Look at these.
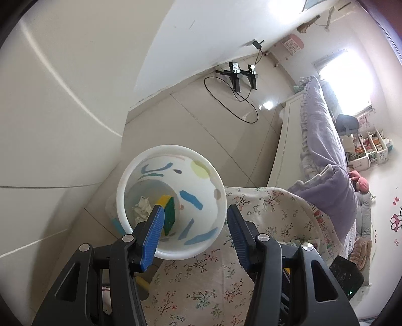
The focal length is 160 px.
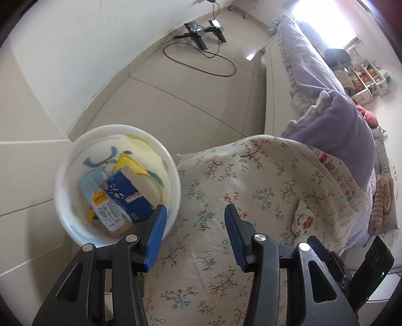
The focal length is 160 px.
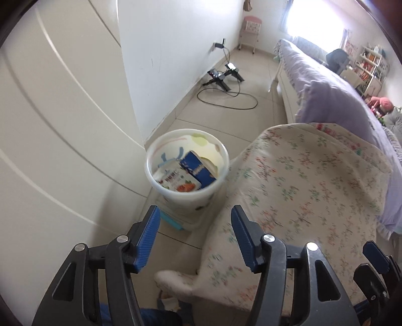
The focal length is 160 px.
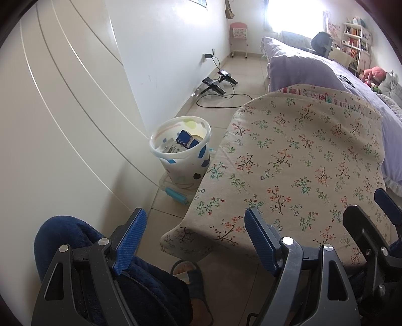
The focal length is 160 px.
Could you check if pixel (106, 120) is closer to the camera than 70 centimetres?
yes
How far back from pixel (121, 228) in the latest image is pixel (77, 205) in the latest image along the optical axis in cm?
19.5 centimetres
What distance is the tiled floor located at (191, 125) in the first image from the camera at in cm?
69.8 centimetres
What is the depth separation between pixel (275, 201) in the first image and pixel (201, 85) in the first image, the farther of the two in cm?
46.1 centimetres
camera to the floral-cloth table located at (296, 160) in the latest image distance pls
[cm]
32.4 centimetres
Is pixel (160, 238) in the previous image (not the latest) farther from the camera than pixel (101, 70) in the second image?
yes
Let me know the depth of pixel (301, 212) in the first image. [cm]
33.1 centimetres
